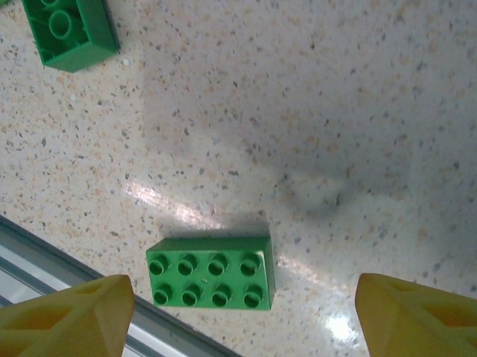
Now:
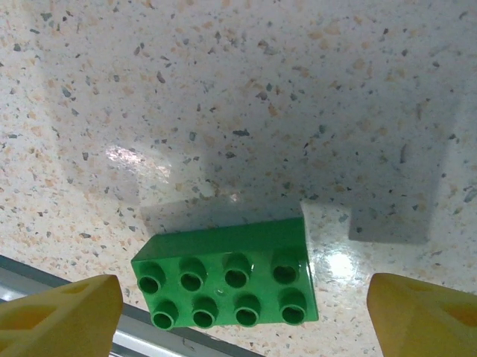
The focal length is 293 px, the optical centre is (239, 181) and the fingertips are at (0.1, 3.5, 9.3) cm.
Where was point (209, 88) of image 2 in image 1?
[216, 142]
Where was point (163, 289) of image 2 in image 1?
[165, 273]
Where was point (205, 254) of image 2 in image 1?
[197, 251]
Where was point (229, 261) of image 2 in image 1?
[213, 258]
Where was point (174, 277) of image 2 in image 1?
[173, 265]
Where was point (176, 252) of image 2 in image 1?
[177, 248]
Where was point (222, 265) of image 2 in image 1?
[208, 260]
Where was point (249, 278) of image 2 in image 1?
[224, 270]
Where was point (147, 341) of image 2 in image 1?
[144, 330]
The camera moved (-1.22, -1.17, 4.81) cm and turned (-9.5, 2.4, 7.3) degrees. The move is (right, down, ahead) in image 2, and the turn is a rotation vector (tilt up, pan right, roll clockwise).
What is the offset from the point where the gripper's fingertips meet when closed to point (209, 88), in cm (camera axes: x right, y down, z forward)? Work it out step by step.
In image 1: (216, 142)
Lens distortion: small
With the camera's turn undone = (216, 142) rotated by (9.5, -2.4, -7.3) degrees = (194, 95)
Shift in x = 194 - 209 = -15 px
Pixels from centre = 194 - 239 = -45 px
Depth = (focal length × move right - pixels from centre × move ahead) / shift = (293 × (-1.22) - (-45) × 4.81) / (-15) = (-357.46 - (-216.45)) / (-15) = -141.01 / (-15) = 9.4 cm
Right of the camera = (x - centre x) × depth / focal length = (209 - 239) × 9.4 / 293 = -1.0 cm
Down from the camera = (y - centre y) × depth / focal length = (88 - 181) × 9.4 / 293 = -3.0 cm
From the fingertips = (right, down, depth) - fingertips = (-1.0, -3.0, 9.4) - (0.1, 3.5, 9.3) = (-1.1, -6.5, 0.1) cm
Between the fingers? no
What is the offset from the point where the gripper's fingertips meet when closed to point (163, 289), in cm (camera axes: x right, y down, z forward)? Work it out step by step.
In image 1: (165, 273)
Lens distortion: small
With the camera's turn undone = (165, 273) rotated by (9.5, -2.4, -7.3) degrees = (164, 232)
Shift in y = 232 - 289 = -57 px
Pixels from centre = 232 - 181 = 51 px
Depth = (focal length × move down - pixels from centre × move ahead) / shift = (293 × (-1.17) - 51 × 4.81) / (-57) = (-342.81 - 245.31) / (-57) = -588.12 / (-57) = 10.3 cm
Right of the camera = (x - centre x) × depth / focal length = (163 - 239) × 10.3 / 293 = -2.7 cm
Down from the camera = (y - centre y) × depth / focal length = (289 - 181) × 10.3 / 293 = 3.8 cm
From the fingertips = (right, down, depth) - fingertips = (-2.7, 3.8, 10.3) - (0.1, 3.5, 9.3) = (-2.8, 0.3, 1.0) cm
Between the fingers? maybe
